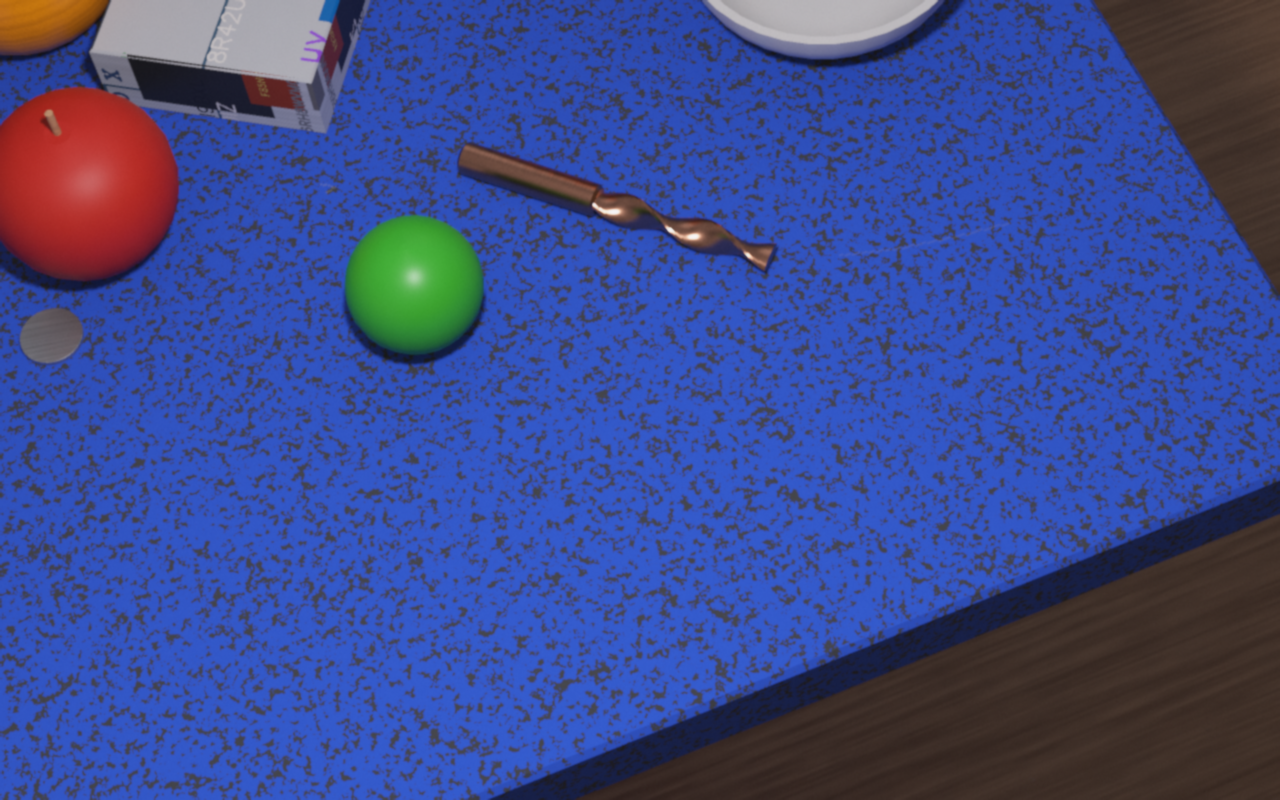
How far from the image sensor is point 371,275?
766mm

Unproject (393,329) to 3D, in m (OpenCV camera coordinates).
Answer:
(-0.074, -0.021, 0.769)

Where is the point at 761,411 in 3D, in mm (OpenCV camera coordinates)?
(37, 4, 779)

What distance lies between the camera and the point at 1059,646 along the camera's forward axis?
1427 mm

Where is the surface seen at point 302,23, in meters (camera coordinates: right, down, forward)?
(-0.109, -0.122, 0.827)

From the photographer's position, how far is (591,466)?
0.774 m

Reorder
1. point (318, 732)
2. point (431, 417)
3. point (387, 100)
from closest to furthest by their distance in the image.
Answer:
point (318, 732), point (431, 417), point (387, 100)

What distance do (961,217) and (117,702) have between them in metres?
0.301

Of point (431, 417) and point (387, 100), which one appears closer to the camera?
point (431, 417)

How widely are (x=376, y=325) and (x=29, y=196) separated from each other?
11.3 cm

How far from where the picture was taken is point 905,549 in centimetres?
75.4

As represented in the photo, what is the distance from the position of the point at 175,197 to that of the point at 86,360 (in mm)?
59

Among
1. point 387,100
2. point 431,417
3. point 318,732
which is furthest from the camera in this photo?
point 387,100

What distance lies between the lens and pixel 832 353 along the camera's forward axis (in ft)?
2.585

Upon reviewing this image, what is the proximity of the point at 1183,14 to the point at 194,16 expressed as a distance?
95.0cm

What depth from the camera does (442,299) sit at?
0.766 m

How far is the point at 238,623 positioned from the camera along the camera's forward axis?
756 millimetres

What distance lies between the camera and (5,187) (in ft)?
2.555

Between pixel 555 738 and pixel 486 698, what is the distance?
2.4cm

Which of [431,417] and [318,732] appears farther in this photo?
[431,417]

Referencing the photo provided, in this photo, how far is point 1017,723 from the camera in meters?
1.406

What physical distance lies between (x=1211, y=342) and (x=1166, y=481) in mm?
51

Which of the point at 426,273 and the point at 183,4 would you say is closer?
the point at 426,273
